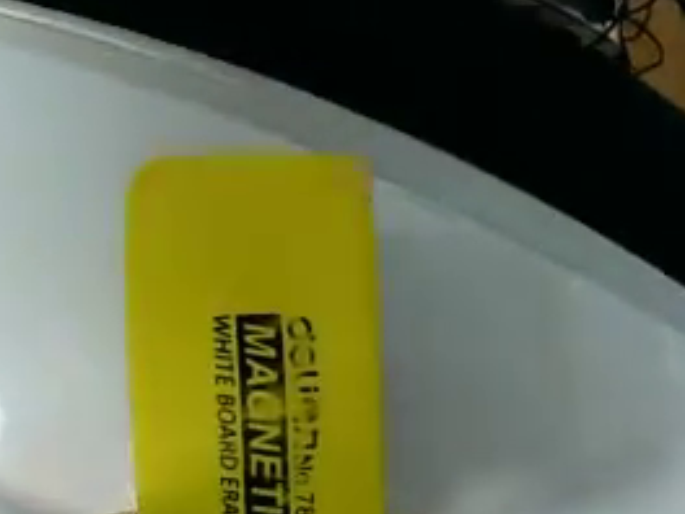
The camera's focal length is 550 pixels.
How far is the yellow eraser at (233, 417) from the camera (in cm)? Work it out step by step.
Real size ≈ 4.3 cm
Edge pixels: (133, 422), (380, 412)
Apparent size = √((380 − 133)² + (422 − 412)²) = 247 px
Depth = focal length × real size ÷ apparent size = 550 × 4.3 ÷ 247 = 9.6 cm
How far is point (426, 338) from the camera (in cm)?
15.8
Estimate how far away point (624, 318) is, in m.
0.163
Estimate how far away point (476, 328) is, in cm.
15.9
